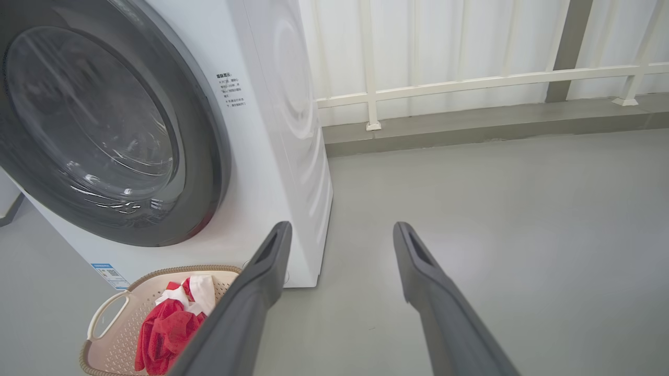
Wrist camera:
Comparing how far point (80, 343) and point (575, 169) are from the camera, the farther is point (575, 169).
The photo places point (393, 268) at a depth of 67.1 cm.
Between point (508, 244) and point (181, 132), the more distant from the lens is point (508, 244).
The camera sees point (251, 81) at a depth of 36.5 cm.
A straight line from point (508, 244) to point (80, 343) would be 114.4 cm long.
From the viewpoint of this photo, point (76, 272) is 87.7 cm away.
The straight-line distance between point (76, 272) and point (575, 169) is 181.7 cm.
